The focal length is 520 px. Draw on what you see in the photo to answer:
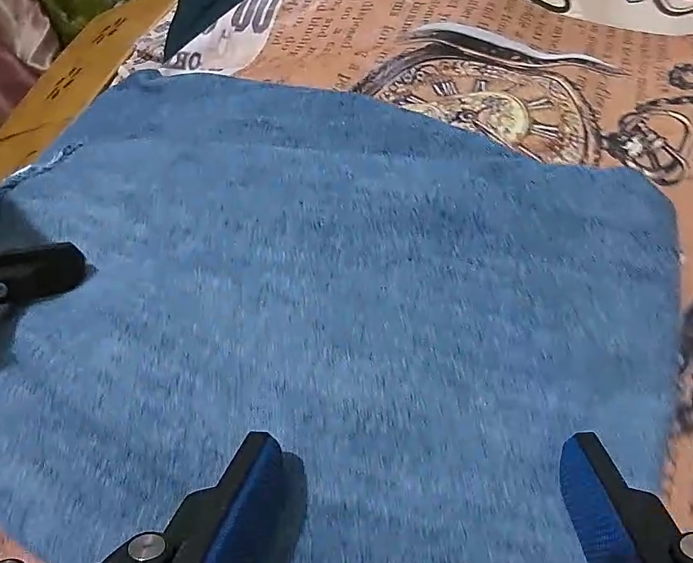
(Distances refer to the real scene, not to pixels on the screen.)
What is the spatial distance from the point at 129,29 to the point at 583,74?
0.77 m

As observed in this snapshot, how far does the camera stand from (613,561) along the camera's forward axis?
0.07 meters

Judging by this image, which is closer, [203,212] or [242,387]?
[242,387]

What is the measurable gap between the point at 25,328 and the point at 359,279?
4.81 inches

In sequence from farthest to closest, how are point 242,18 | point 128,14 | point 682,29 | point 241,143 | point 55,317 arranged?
1. point 128,14
2. point 242,18
3. point 682,29
4. point 241,143
5. point 55,317

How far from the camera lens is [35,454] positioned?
12.8 cm

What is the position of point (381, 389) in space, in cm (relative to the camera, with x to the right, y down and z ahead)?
(0.8, 2.7, 12.9)

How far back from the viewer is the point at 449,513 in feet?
0.35

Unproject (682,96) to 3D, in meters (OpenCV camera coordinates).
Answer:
(0.163, -0.097, 0.209)

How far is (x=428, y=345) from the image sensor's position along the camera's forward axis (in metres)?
0.13

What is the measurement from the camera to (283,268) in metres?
0.16

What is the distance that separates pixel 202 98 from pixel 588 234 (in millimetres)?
211

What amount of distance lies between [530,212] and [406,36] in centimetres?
18.1

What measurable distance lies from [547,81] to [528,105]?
2.8 cm

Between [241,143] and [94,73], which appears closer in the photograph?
[241,143]

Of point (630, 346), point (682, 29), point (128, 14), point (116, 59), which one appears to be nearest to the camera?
point (630, 346)

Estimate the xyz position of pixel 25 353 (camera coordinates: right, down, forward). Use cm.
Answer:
(-11.2, 2.2, 15.4)

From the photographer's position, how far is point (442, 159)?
0.18m

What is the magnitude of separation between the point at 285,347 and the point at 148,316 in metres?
0.05

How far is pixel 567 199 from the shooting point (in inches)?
5.96

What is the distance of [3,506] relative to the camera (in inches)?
4.56

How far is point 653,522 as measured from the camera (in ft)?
0.23

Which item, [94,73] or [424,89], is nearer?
[424,89]
